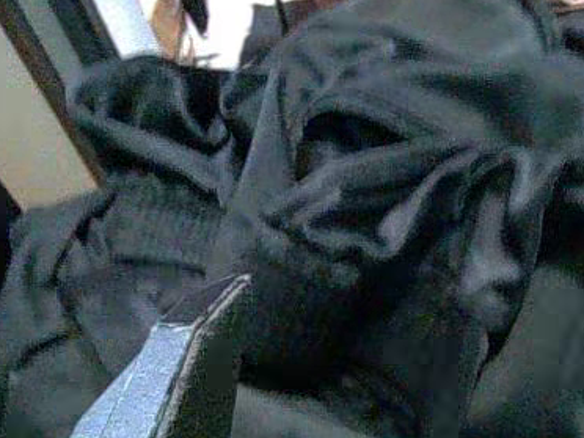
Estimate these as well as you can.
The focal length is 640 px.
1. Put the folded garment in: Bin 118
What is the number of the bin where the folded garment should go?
The folded garment should go in bin 118.
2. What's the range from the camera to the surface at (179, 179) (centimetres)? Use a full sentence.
In camera coordinates, the surface at (179, 179) has a depth of 28.1 centimetres.
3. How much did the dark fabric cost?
The photo can't tell me what the fabric cost.
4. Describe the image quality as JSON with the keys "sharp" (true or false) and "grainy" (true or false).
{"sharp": false, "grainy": true}
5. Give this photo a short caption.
Gripper tip over rumpled dark fabric
